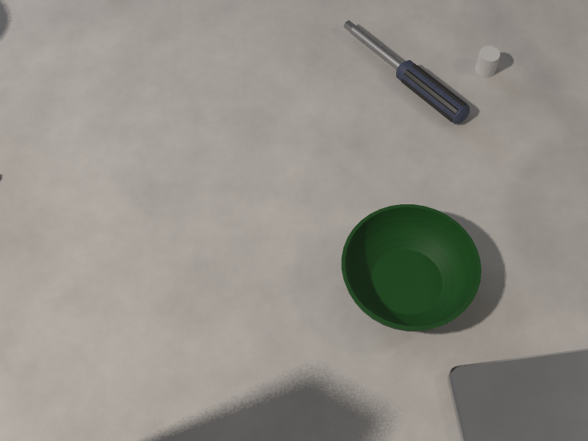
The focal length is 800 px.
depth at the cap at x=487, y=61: 74.6cm
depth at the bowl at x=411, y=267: 66.7cm
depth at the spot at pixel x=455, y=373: 61.4cm
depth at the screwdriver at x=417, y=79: 74.1cm
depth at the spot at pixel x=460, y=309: 61.8cm
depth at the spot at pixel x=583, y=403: 60.1cm
